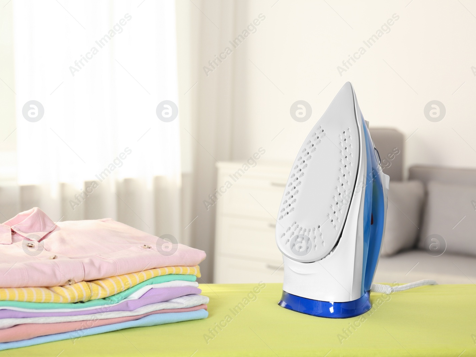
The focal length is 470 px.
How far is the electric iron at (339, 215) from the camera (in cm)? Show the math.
Edges: (349, 83), (311, 314)
Physical size parallel to the image plane ≈ 35.5 cm
Apparent size = √((349 - 311)² + (314 - 83)²) = 234 px
Depth = focal length · physical size / apparent size = 470 · 35.5 / 234 = 71.3 cm
